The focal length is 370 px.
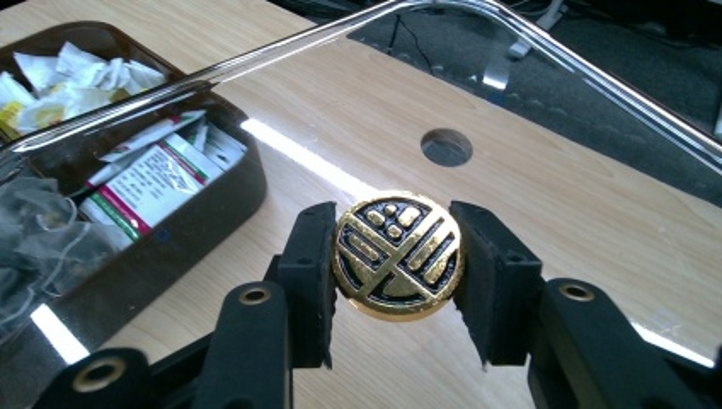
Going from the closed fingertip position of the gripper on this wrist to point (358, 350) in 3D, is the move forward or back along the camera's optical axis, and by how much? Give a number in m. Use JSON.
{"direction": "forward", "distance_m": 0.138}

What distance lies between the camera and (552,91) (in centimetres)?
144.3

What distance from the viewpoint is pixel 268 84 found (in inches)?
15.69

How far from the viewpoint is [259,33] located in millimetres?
452

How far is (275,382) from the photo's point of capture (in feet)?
0.162

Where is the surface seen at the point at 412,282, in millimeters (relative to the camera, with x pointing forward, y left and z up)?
(85, -12, -18)

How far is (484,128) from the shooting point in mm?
373

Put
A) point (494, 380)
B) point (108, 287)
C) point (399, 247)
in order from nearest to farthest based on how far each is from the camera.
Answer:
1. point (399, 247)
2. point (108, 287)
3. point (494, 380)

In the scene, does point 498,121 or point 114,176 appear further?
point 498,121

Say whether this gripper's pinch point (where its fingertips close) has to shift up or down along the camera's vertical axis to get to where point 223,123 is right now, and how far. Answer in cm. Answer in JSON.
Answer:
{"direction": "up", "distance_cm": 7.0}

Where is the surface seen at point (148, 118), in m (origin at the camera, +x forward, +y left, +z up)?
(0.306, 0.176, 0.071)

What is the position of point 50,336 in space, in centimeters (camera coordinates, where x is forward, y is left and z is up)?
(20.6, 17.4, -7.4)

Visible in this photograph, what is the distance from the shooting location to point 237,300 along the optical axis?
0.066 meters

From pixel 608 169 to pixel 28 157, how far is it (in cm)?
47.9

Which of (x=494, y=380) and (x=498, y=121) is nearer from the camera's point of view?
(x=494, y=380)

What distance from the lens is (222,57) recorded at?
1.388 feet

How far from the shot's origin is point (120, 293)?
23.2 centimetres

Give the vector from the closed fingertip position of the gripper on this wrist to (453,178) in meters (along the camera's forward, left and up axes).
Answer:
(0.223, -0.076, 0.030)

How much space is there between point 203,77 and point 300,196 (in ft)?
0.423

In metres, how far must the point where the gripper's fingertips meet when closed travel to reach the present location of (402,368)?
0.168

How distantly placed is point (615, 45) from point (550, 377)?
2070mm

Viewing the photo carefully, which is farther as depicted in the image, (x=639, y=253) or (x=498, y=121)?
(x=498, y=121)

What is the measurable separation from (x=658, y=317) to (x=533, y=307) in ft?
0.911

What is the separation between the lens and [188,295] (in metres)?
0.266

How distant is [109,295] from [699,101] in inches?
78.40

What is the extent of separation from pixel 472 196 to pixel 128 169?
27.1 cm

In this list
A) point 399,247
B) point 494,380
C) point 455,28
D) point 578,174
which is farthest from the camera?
point 455,28
